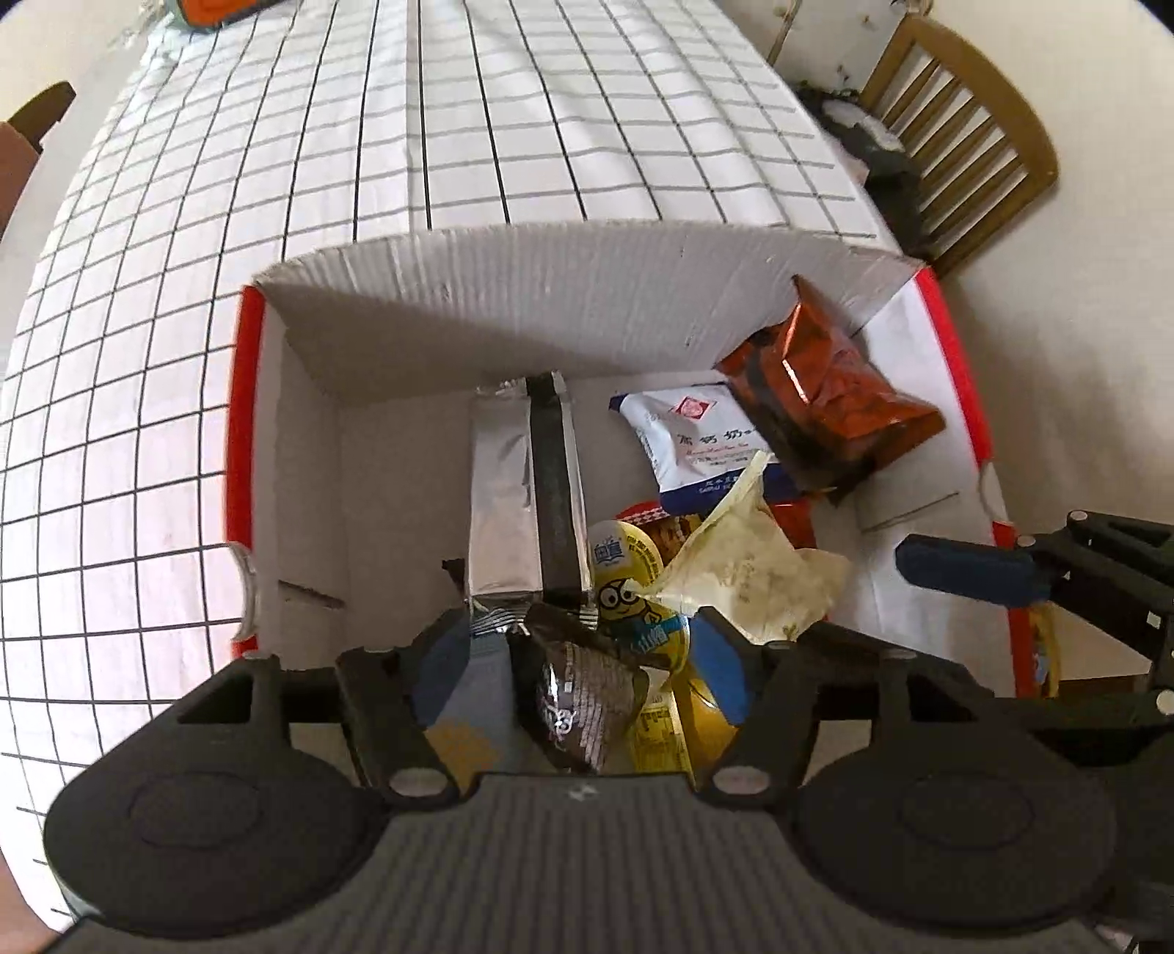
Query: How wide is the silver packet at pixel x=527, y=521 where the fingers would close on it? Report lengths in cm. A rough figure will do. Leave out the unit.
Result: 4
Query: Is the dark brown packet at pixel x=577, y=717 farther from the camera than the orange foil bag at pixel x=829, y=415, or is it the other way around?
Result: orange foil bag
